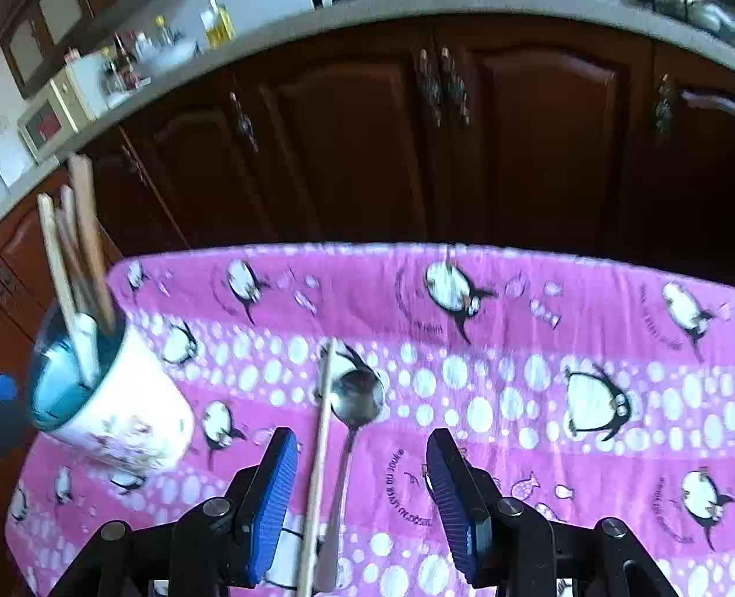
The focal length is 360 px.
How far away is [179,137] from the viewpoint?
74.3 centimetres

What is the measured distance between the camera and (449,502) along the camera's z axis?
0.276ft

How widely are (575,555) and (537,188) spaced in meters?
0.718

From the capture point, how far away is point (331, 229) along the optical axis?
2.857ft

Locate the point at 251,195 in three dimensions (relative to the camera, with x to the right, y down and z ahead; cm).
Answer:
(-28.5, -26.5, 84.5)

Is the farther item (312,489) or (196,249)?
(196,249)

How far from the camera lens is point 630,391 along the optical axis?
0.198 meters

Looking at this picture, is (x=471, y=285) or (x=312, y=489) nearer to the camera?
(x=312, y=489)

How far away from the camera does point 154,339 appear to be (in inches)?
14.09

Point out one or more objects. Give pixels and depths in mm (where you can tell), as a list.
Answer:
- microwave (56, 114)
- loose wooden chopstick (315, 493): 212 mm
- pink penguin cloth (556, 341): 230 mm
- metal spoon (355, 400): 258 mm

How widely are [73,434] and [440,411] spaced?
0.260m

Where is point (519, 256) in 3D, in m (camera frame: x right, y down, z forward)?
(0.116, -0.034, 0.257)

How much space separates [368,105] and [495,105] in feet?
0.771

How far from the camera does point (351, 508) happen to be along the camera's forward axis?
203 mm

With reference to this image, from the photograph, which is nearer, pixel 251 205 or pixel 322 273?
pixel 322 273

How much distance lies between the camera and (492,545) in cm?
6.4

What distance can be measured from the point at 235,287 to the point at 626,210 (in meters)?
0.744

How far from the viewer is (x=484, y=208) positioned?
2.365 ft
